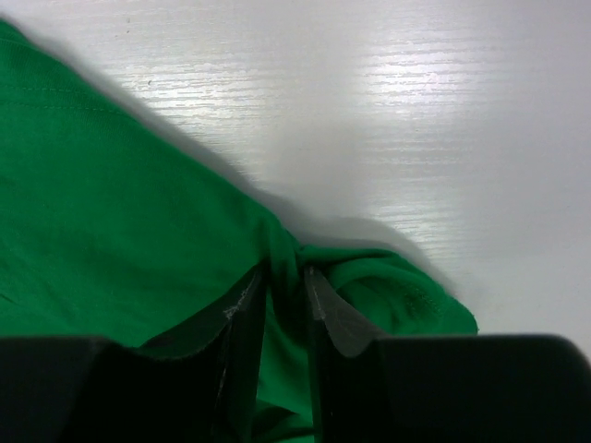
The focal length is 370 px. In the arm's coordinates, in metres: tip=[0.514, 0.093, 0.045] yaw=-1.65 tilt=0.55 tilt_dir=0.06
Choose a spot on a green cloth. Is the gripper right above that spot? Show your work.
Green cloth: pixel (124, 235)
Where the gripper would land: (284, 269)
Gap right in the picture ≈ -0.065 m
Gap up in the picture ≈ 0.015 m
Picture right, in the arm's axes = (cos(yaw), sin(yaw)) = (cos(-1.65), sin(-1.65)) = (-0.079, -0.997)
Picture up, in the arm's axes = (-sin(yaw), cos(yaw)) = (0.997, -0.079)
Move = gap right × picture right + gap up × picture up = -0.065 × (-0.079, -0.997) + 0.015 × (0.997, -0.079) = (0.020, 0.064) m
Goal = tip + move = (0.514, 0.093) + (0.020, 0.064) = (0.534, 0.157) m
Distance to move = √(0.020² + 0.064²) = 0.067 m
Lined up (within 0.02 m)? 0.067 ≥ 0.02, so no
